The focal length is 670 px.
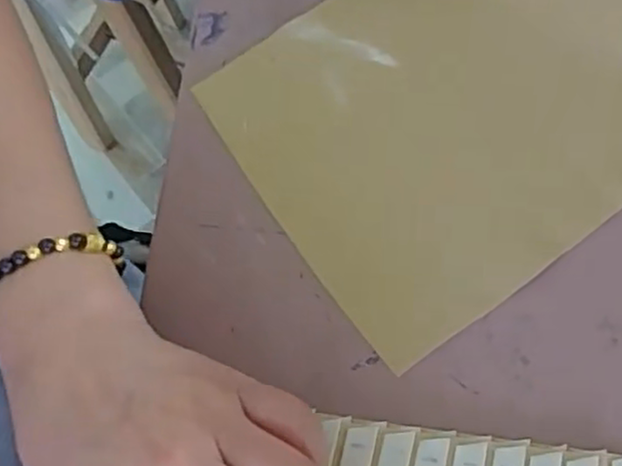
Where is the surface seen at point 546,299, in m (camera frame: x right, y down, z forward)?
(0.107, 0.030, 0.292)

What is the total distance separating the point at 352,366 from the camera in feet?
0.973

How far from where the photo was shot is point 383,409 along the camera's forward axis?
0.940 feet

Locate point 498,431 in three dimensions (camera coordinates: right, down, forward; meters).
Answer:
(0.081, 0.086, 0.274)

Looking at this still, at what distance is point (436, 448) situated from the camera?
0.272 metres

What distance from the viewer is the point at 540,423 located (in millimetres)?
273

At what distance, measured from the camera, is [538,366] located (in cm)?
28.3

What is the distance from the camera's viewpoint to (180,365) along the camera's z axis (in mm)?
259

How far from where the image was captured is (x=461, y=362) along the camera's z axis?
0.289 meters

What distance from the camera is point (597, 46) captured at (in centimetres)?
32.4

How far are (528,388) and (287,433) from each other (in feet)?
0.364

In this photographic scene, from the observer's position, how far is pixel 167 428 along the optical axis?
0.237 metres

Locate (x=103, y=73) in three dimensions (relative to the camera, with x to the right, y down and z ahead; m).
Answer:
(-0.345, -0.263, 1.258)

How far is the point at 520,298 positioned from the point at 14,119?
0.236 metres
